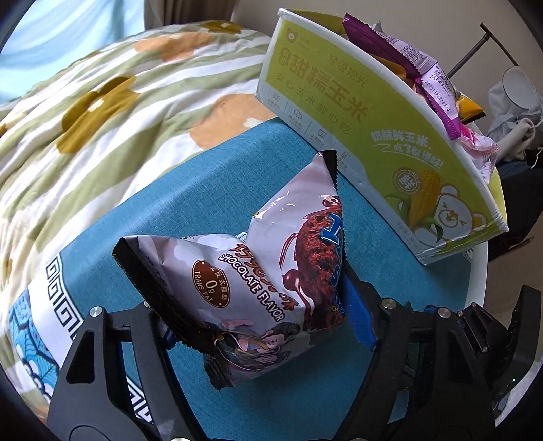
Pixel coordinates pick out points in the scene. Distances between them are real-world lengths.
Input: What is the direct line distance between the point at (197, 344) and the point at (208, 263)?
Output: about 3.7 cm
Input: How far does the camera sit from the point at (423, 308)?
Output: about 16.8 cm
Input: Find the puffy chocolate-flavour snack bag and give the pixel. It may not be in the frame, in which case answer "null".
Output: (258, 282)
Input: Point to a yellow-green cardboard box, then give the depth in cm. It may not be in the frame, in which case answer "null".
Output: (373, 129), 15.4 cm
